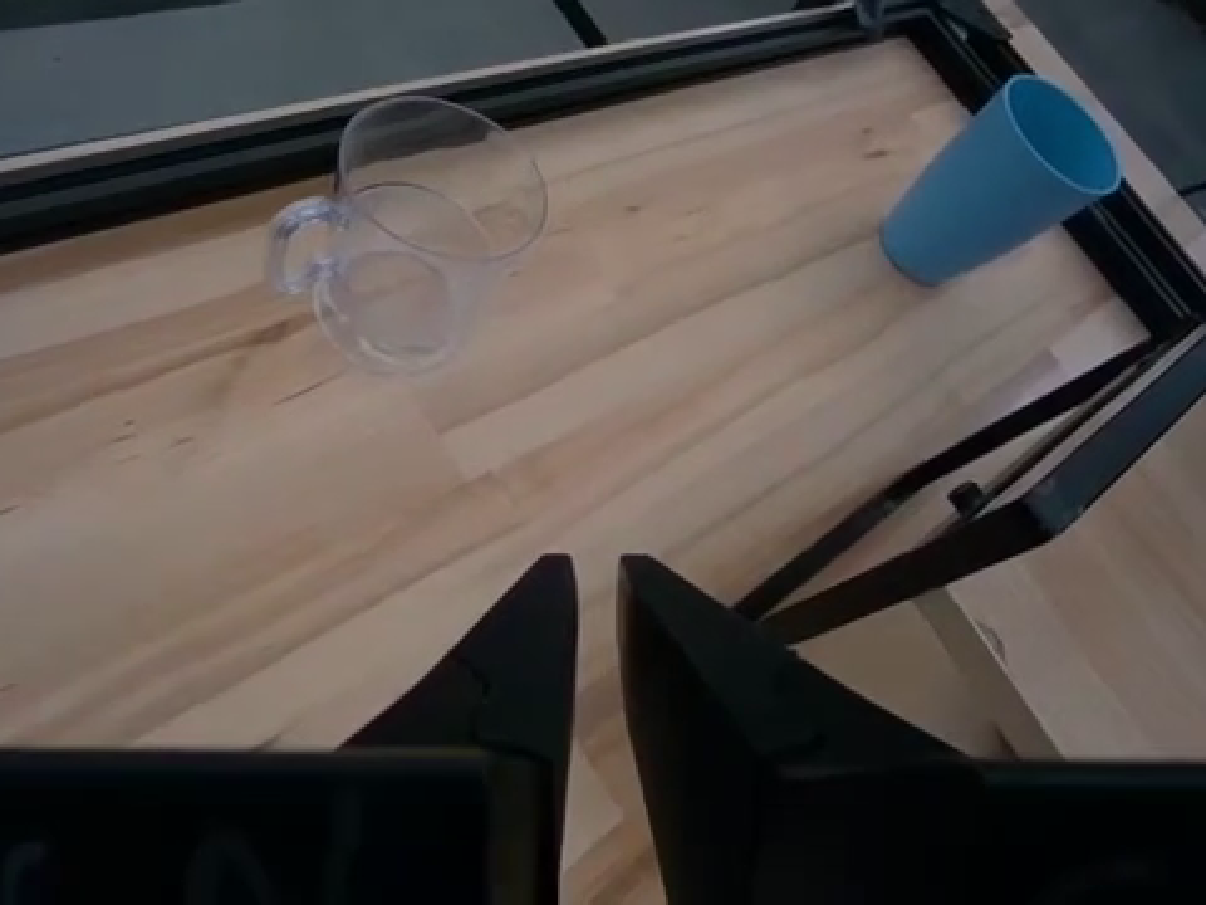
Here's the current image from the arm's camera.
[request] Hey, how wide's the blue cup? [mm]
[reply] 66
